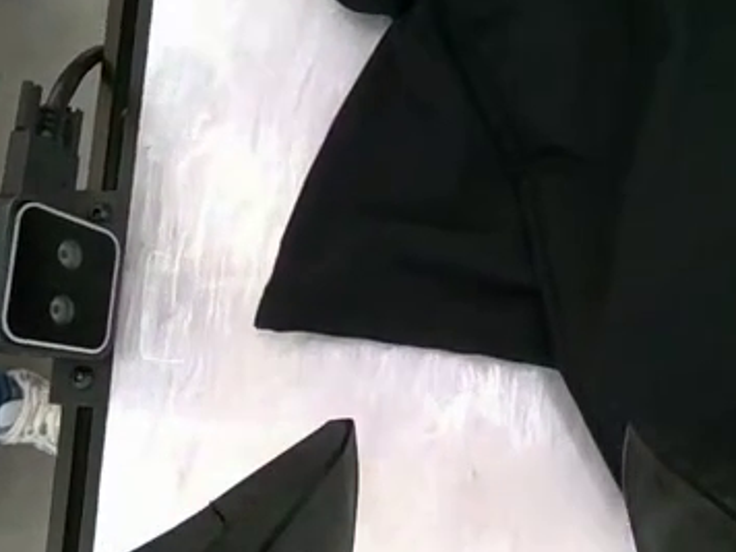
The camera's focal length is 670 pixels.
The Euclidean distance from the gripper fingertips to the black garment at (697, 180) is 14.2cm.
